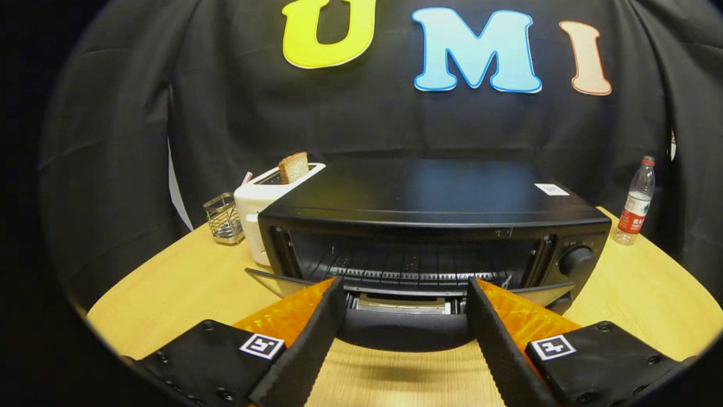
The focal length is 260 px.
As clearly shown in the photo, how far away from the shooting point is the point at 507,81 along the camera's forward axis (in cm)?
53.0

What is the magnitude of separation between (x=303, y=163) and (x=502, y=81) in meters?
0.563

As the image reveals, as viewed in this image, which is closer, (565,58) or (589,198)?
(565,58)

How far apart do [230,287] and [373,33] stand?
2.527 feet

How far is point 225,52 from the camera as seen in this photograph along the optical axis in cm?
66.8

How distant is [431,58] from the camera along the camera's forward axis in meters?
0.562

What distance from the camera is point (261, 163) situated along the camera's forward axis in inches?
30.53

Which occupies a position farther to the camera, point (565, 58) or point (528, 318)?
point (565, 58)

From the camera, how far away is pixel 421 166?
0.356 m

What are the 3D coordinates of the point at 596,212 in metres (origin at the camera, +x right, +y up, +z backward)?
(0.219, -0.016, -0.166)

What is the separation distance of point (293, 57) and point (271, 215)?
0.662m

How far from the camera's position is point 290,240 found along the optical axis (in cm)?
24.4

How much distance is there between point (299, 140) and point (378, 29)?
43.6cm

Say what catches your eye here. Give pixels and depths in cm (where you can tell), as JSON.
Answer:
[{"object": "small wire holder", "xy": [222, 215]}, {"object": "water bottle", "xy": [636, 199]}, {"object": "wire rack", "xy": [407, 267]}, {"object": "white pop-up toaster", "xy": [265, 198], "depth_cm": 37.2}, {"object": "black toaster oven", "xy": [422, 222], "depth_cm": 19.5}]

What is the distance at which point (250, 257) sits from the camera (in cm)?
45.9

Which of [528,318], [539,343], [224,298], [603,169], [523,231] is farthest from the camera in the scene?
[603,169]

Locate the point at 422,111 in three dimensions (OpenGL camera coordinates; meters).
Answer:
(0.153, 0.279, -0.621)

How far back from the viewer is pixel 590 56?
41.2 centimetres
